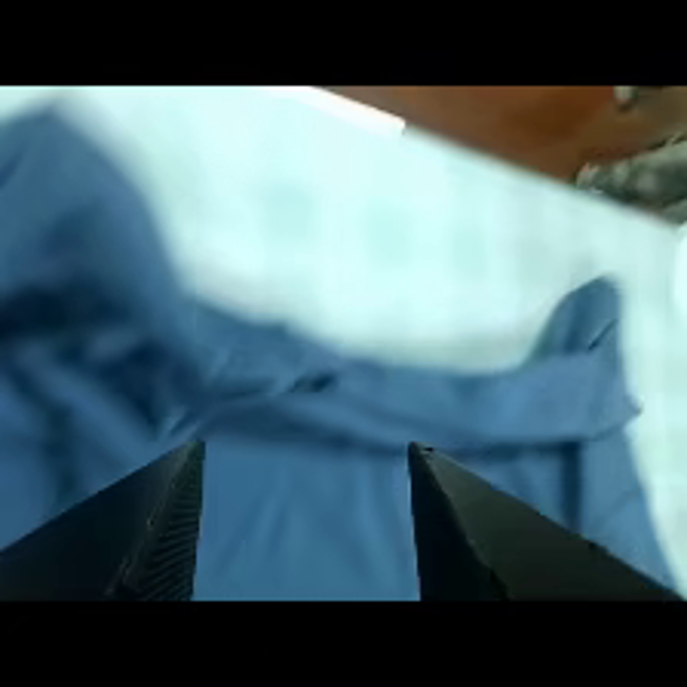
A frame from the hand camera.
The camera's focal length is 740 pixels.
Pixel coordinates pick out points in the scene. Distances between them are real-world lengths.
est. distance point (x=105, y=200) to point (x=29, y=105)	1.9 inches
lens-to-point (x=105, y=200) distance	12.7 inches
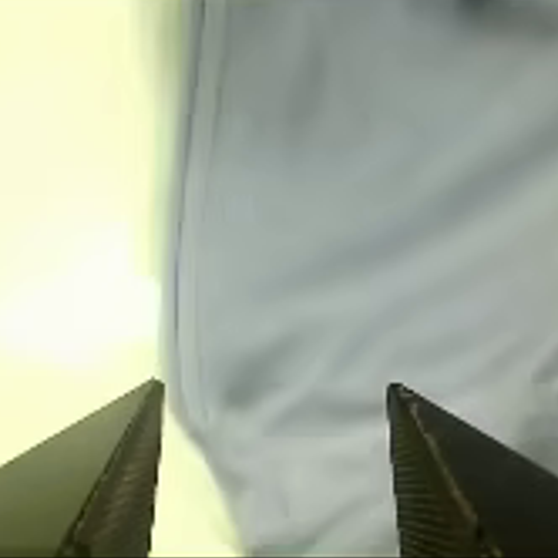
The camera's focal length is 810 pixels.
est. distance point (x=226, y=42) to point (x=499, y=341)	7.0 inches
lens-to-point (x=8, y=250) distance	8.1 inches
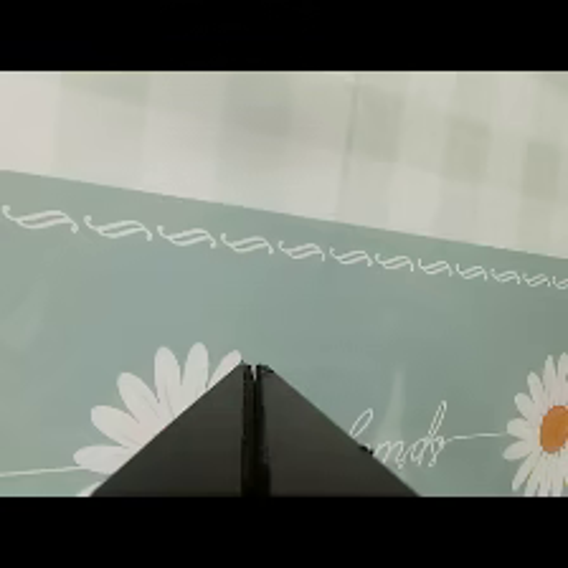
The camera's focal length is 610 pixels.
est. distance point (x=95, y=417) to point (x=168, y=363)	1.7 inches
lens-to-point (x=414, y=150) distance	14.4 inches
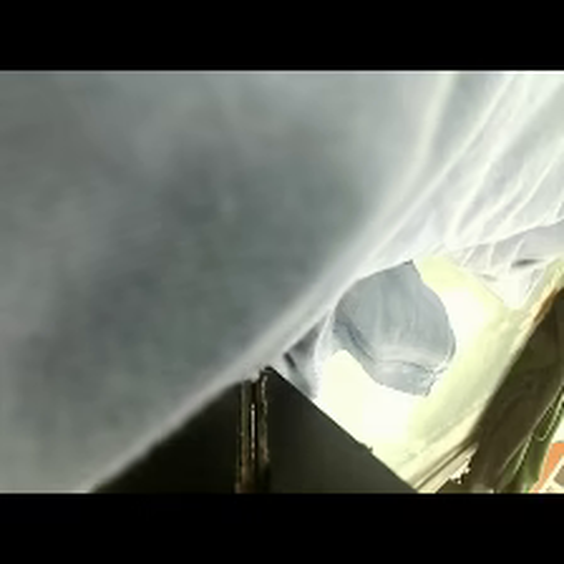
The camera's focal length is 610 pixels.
est. distance point (x=555, y=298) to point (x=550, y=371)	3.3 inches
lens-to-point (x=560, y=285) distance	22.5 inches
